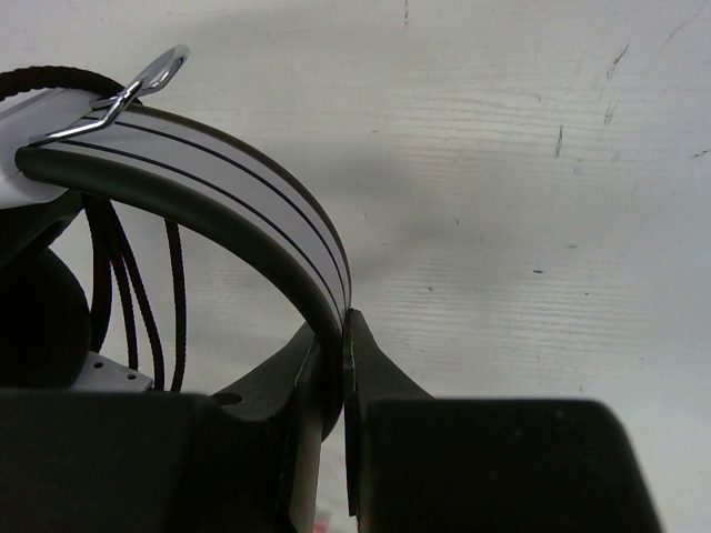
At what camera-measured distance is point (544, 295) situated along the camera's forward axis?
0.241 meters

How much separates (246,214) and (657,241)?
0.215 metres

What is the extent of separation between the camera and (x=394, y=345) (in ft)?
0.896

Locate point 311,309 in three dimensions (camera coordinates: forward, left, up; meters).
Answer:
(0.108, 0.011, -0.009)

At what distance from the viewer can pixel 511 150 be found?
22.8cm

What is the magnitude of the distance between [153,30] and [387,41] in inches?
5.82

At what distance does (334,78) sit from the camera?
0.244 m

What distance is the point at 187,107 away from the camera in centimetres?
27.2

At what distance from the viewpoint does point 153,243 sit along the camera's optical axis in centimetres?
30.5

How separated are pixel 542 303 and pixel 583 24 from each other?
0.463 feet

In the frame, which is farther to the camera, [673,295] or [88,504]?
[673,295]

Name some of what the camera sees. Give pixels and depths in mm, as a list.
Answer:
- white-and-black striped headband (222, 194): 102 mm

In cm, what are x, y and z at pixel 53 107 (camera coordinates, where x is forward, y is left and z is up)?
(10.1, 7.1, 3.9)

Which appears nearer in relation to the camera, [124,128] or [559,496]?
[559,496]

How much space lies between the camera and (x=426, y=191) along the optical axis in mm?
245

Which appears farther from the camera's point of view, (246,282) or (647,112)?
(246,282)

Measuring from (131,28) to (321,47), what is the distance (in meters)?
0.127

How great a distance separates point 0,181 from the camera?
9.1cm
